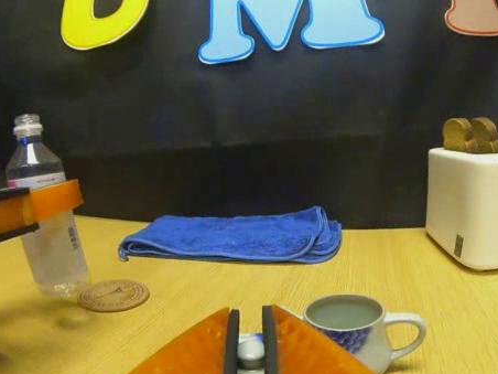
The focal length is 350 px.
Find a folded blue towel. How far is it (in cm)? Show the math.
Pixel: (234, 236)
Edge pixels: (132, 234), (340, 234)
Size in the image = 340 - 132 = 208 px
True size ≈ 34.8 cm
Depth = focal length * true size / size in the image = 350 * 34.8 / 208 = 58.6 cm
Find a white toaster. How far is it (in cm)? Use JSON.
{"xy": [487, 207], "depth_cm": 34.7}
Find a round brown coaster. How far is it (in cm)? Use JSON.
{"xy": [114, 294], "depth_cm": 38.7}
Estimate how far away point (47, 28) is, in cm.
73.4
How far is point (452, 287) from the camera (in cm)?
34.2
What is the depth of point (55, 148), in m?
0.75
